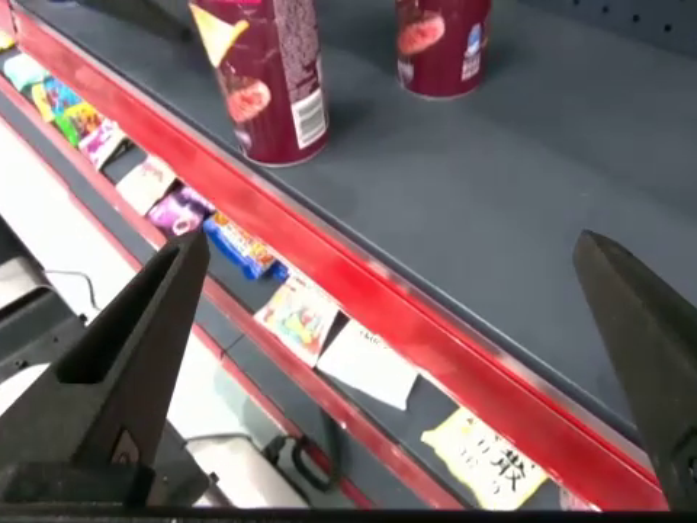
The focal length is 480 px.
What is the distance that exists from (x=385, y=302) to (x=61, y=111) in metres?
1.063

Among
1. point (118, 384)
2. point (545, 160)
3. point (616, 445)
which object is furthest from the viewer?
point (545, 160)

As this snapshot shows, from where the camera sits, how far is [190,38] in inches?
17.15

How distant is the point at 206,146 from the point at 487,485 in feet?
1.581

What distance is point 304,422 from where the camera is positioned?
3.365 ft

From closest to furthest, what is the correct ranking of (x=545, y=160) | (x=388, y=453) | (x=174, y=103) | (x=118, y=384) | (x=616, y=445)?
1. (x=118, y=384)
2. (x=616, y=445)
3. (x=545, y=160)
4. (x=174, y=103)
5. (x=388, y=453)

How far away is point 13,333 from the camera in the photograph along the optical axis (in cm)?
42.2

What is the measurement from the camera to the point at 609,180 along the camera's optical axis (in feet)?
0.954

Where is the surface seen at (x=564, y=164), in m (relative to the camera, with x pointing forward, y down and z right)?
(0.302, -0.061, 0.135)

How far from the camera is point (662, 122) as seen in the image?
0.317 metres

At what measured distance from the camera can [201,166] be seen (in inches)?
13.85

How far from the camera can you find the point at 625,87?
1.118 feet

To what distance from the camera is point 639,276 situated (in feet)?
0.330

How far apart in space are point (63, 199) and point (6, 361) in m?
1.337

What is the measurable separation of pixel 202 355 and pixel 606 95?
1119 millimetres

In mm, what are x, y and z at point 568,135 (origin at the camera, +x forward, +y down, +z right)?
(316, -83, 145)

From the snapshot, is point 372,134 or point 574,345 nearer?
point 574,345

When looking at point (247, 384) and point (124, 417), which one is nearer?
point (124, 417)

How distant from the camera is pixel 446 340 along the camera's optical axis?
246 mm

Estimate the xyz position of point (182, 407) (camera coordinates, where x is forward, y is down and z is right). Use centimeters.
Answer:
(119.4, 36.5, -41.9)

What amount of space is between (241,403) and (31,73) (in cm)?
91.8

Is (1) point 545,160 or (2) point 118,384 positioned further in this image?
(1) point 545,160

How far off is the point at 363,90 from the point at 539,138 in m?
0.134
